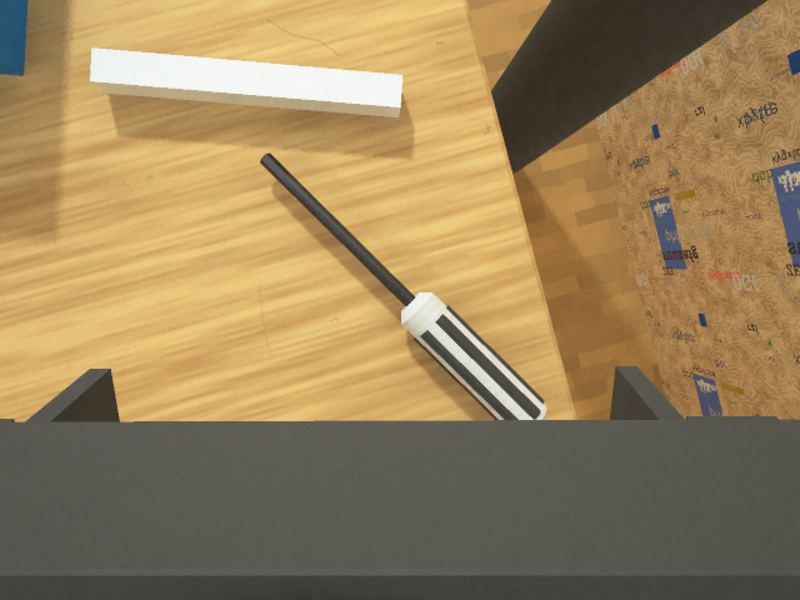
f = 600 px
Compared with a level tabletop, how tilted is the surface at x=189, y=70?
0°
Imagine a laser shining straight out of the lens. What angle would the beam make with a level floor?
86°
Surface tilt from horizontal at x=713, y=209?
90°
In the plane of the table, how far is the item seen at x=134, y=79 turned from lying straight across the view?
4°
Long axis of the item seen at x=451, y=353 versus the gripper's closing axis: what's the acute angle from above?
45°
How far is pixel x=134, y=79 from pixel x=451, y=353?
0.14 m
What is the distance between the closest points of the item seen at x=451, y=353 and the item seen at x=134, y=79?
0.02 m
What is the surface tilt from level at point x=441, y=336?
7°
